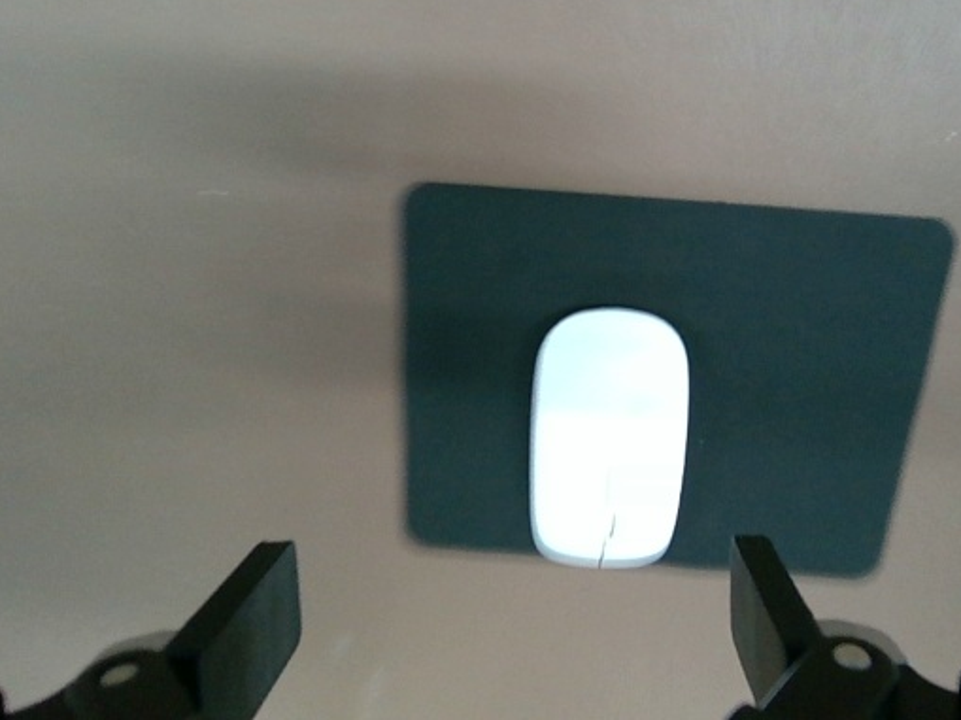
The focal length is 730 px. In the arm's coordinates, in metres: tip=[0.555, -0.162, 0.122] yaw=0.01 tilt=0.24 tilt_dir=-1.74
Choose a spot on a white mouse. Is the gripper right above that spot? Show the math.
White mouse: at (610, 371)
Spot straight below the gripper: (550, 332)
Offset right in the image ≈ 0.024 m
Offset up in the image ≈ -0.016 m
Image right, in the arm's axes = (cos(yaw), sin(yaw)) = (cos(0.01), sin(0.01)) = (1.000, 0.010)
Image up, in the arm's axes = (-sin(yaw), cos(yaw)) = (-0.010, 1.000)
Move = offset right × image right + offset up × image up = 0.024 × (1.000, 0.010) + (-0.016) × (-0.010, 1.000) = (0.024, -0.016) m
New position = tip + move = (0.555, -0.162) + (0.024, -0.016) = (0.579, -0.178) m
Distance to move = √(0.024² + (-0.016)²) = 0.029 m
Lined up (within 0.02 m)? 0.029 ≥ 0.02, so no
